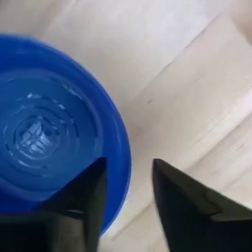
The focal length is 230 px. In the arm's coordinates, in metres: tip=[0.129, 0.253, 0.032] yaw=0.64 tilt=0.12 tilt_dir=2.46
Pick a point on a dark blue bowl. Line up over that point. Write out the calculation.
Dark blue bowl: at (1, 126)
Spot straight below the gripper: (127, 163)
Offset right in the picture ≈ -0.078 m
Offset up in the picture ≈ 0.014 m
Picture right, in the arm's axes = (cos(yaw), sin(yaw)) = (cos(0.64), sin(0.64)) = (0.802, 0.597)
Picture up, in the arm's axes = (-sin(yaw), cos(yaw)) = (-0.597, 0.802)
Move = offset right * picture right + offset up * picture up = -0.078 * (0.802, 0.597) + 0.014 * (-0.597, 0.802) = (-0.071, -0.035) m
Goal = tip + move = (0.129, 0.253) + (-0.071, -0.035) = (0.058, 0.218) m
Distance to move = sqrt((-0.071)^2 + (-0.035)^2) = 0.079 m
Lined up before moving (within 0.02 m)? 0.079 >= 0.02, so no
